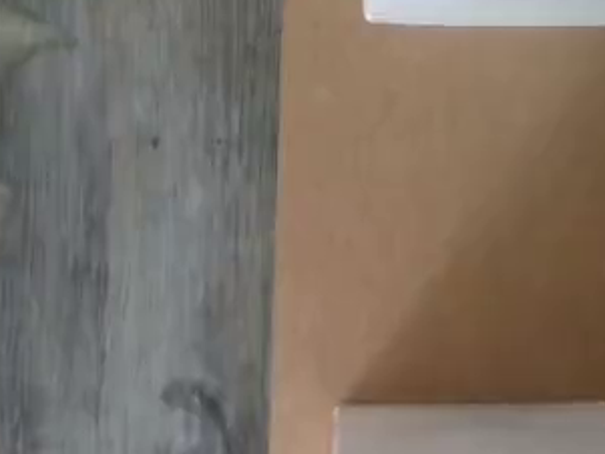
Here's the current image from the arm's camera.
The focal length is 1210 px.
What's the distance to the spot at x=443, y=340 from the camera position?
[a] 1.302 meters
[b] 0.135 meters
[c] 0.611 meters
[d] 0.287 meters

[d]

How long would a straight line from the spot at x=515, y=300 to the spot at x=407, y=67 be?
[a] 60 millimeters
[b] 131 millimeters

[a]

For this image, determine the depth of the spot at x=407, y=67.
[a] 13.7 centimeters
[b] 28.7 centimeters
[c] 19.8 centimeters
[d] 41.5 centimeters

[b]

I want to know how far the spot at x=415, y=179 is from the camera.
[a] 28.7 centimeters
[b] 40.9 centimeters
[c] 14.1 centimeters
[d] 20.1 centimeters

[a]

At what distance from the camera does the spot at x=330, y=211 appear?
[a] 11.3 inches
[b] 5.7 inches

[a]

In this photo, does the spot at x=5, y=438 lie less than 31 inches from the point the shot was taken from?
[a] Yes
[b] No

[a]

